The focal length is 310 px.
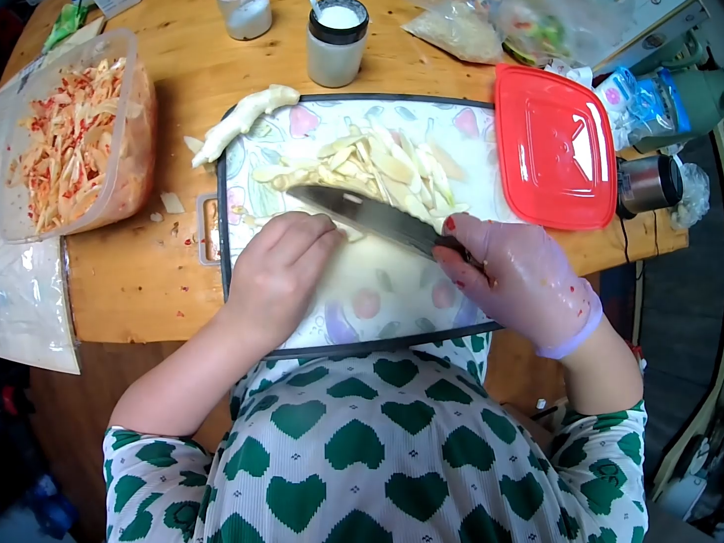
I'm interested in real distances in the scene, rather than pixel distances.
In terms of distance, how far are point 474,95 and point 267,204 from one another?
313 mm

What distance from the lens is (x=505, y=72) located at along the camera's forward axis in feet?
1.003

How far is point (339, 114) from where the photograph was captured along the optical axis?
0.306 metres

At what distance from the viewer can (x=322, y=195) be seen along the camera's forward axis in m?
0.288

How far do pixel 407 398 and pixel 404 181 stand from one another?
21.6 cm

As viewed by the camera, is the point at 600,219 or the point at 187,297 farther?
the point at 600,219

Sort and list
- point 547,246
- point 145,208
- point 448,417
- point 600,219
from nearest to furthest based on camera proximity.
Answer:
1. point 547,246
2. point 448,417
3. point 145,208
4. point 600,219

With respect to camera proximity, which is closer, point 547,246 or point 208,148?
point 547,246

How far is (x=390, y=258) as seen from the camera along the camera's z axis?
1.061ft

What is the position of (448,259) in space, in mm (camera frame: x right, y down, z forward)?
(68, -9, 232)

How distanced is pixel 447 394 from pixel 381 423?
0.090 metres

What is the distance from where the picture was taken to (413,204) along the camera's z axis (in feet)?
1.009

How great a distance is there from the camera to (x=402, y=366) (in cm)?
33.6

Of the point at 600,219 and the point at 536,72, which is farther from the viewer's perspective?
the point at 600,219

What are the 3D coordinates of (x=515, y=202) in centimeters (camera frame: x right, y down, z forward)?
(19.1, -8.4, 33.8)

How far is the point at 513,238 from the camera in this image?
0.194 meters

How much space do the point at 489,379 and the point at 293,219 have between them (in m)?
1.282

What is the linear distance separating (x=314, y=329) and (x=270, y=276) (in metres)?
0.115

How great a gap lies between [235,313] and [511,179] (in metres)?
0.340

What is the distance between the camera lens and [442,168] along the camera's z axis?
32.0cm

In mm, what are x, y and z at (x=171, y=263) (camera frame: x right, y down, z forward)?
(-218, -7, 303)

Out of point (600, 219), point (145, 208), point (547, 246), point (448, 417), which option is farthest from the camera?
point (600, 219)

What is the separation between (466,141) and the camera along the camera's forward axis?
1.078ft
